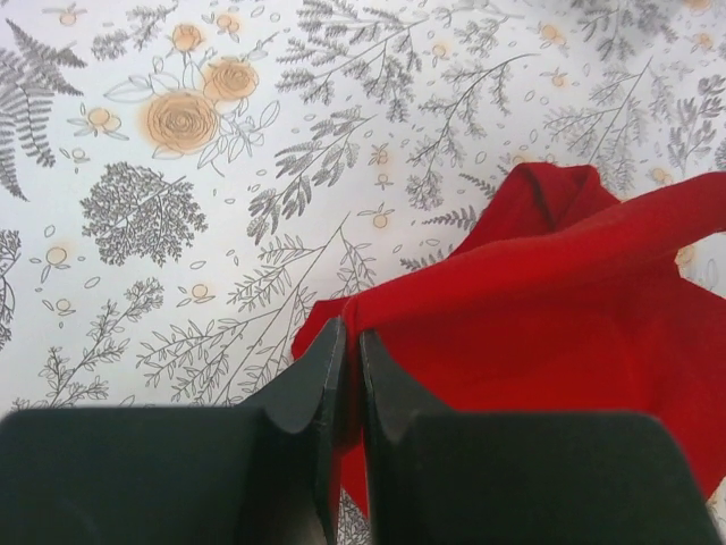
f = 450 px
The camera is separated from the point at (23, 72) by 24.2cm.
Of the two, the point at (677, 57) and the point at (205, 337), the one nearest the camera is the point at (205, 337).
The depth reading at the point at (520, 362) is 22.4cm.
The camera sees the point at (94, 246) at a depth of 22.6cm.
